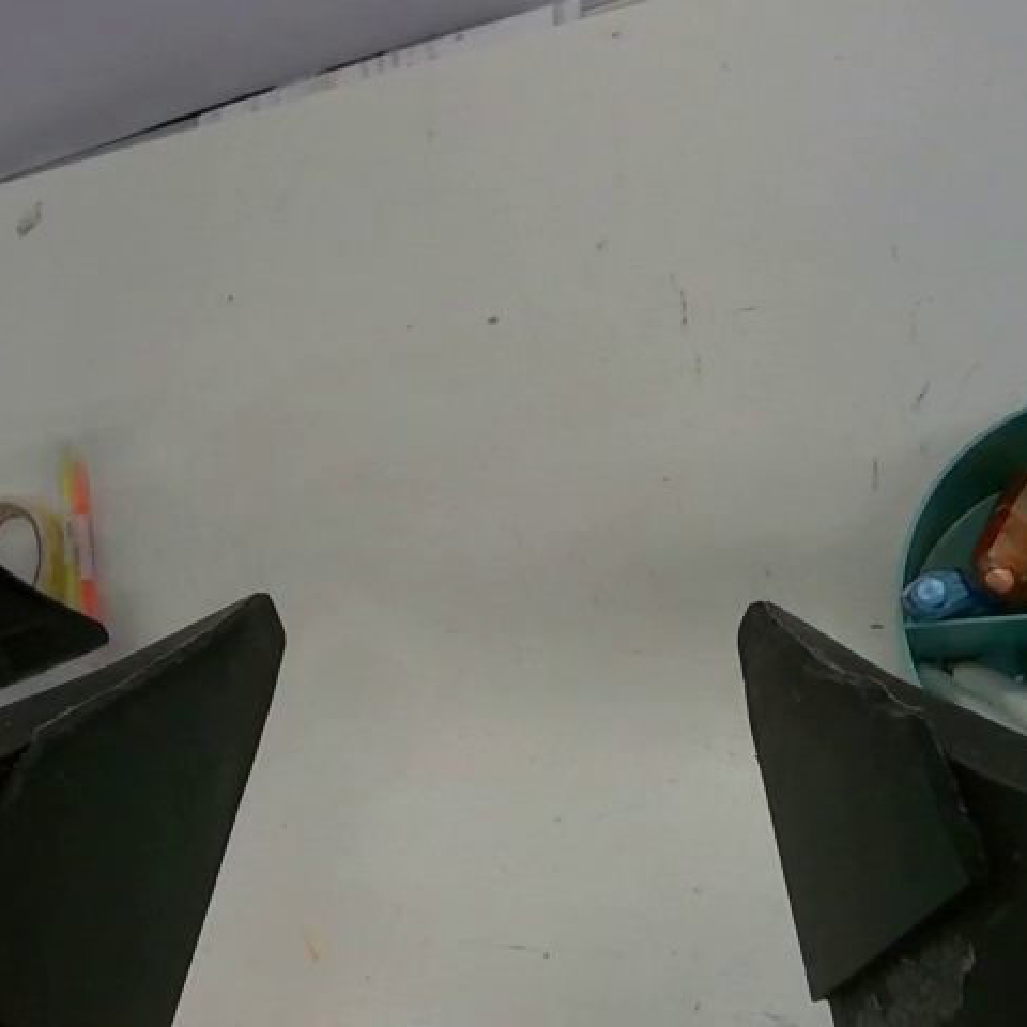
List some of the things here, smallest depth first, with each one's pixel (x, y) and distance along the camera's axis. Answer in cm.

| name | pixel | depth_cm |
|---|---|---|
| blue bottle | [948, 593] | 25.0 |
| orange marker | [80, 482] | 56.8 |
| orange yellow highlighter | [73, 471] | 57.5 |

